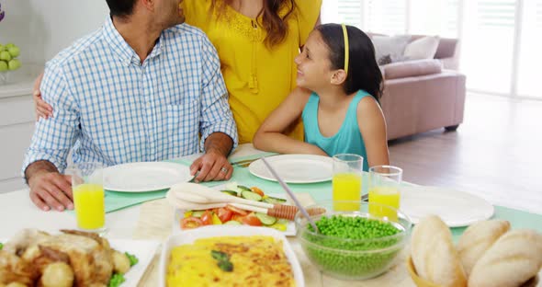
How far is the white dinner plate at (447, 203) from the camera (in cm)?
156.3
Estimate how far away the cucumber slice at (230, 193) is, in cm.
156.9
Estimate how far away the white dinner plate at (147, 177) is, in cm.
186.7
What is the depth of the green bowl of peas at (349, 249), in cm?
119.3
